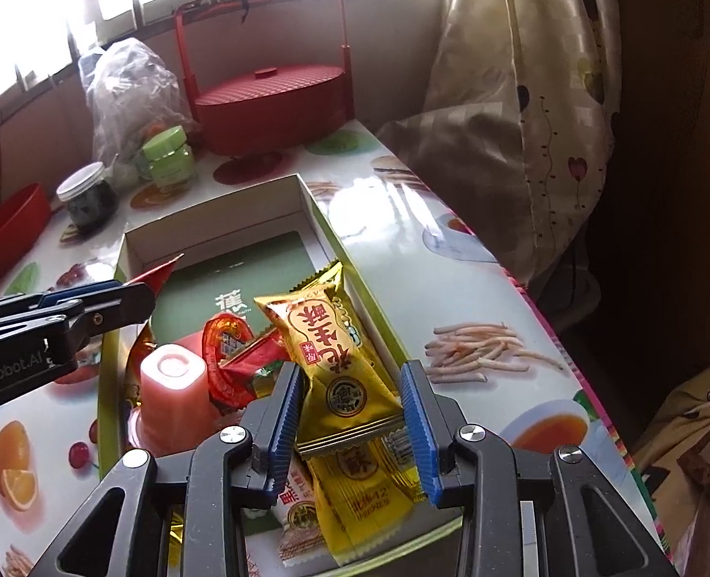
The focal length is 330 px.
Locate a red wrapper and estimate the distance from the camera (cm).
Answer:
[232, 355], 13.8 cm

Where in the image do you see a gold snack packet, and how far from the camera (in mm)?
[335, 349], 117 mm

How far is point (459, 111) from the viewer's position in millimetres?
498

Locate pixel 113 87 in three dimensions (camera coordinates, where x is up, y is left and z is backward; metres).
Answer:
(0.262, 0.314, -0.288)

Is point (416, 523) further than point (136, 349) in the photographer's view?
No

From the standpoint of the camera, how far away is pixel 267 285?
0.21m

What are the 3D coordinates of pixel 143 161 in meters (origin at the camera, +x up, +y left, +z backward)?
(0.165, 0.276, -0.347)

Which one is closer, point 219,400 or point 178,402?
point 178,402

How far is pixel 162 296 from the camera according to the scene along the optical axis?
21.2cm

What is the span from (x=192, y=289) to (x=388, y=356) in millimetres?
149

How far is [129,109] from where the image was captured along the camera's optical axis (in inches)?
12.44

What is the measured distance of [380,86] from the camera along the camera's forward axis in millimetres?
562

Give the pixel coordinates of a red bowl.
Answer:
(5, 241)

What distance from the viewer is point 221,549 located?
0.04 m

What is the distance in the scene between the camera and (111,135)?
31.7 cm

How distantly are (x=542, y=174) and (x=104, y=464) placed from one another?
0.60 meters

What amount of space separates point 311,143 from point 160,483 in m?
0.39

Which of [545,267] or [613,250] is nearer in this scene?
[545,267]

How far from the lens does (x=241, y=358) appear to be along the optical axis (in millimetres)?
138

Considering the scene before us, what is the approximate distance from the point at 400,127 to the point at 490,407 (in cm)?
56.8
